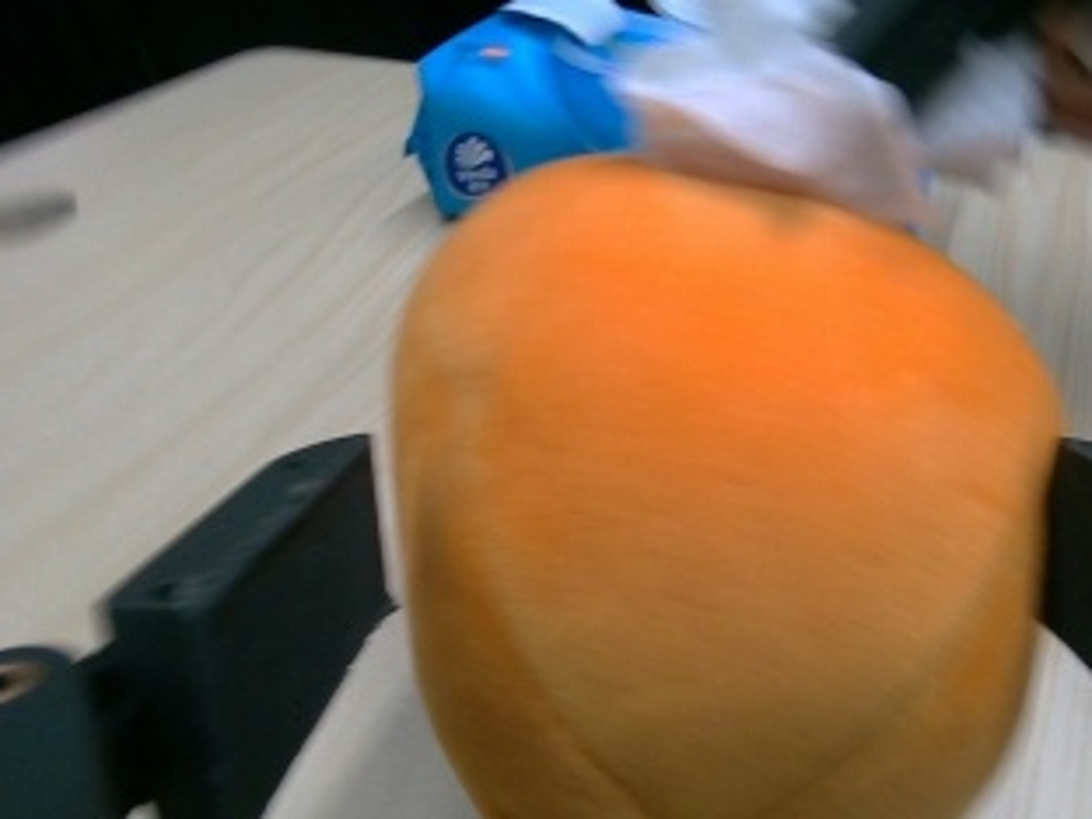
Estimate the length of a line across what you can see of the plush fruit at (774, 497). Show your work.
Physical span ≈ 7.3 cm
Endpoints: (400, 497), (1044, 497)
Span in the image = 1044 - 400 = 644 px
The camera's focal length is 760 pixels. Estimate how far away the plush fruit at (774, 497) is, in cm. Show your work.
Depth = focal length × physical span / span in the image = 760 × 7.3 / 644 = 8.6 cm
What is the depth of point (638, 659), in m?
0.08
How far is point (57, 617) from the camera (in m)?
0.20
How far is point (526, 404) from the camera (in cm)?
8.9
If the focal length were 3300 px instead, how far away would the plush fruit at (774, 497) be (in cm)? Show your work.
Depth = focal length × physical span / span in the image = 3300 × 7.3 / 644 = 37.4 cm
